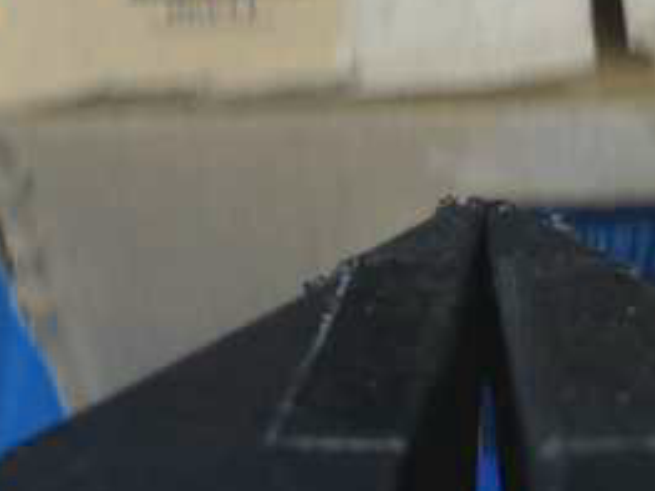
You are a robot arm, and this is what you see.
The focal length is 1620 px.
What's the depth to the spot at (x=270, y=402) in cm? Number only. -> 10.9
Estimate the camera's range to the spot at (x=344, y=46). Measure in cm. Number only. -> 26.0
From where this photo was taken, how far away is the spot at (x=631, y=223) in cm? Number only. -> 27.5
